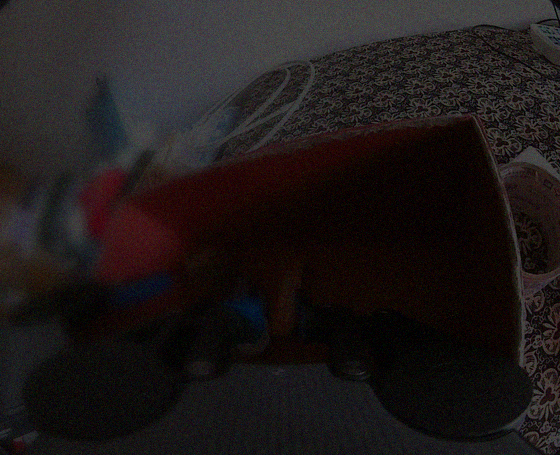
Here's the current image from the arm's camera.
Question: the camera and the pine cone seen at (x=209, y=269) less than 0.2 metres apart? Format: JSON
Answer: {"estimate": false}

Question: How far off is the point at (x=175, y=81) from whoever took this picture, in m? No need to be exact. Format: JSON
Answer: {"estimate_m": 0.54}

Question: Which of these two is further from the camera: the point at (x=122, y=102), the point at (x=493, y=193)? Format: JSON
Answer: {"estimate": "point at (x=122, y=102)"}

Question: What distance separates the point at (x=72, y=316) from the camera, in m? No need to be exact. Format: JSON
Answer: {"estimate_m": 0.12}

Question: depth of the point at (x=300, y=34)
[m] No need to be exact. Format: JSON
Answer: {"estimate_m": 0.39}

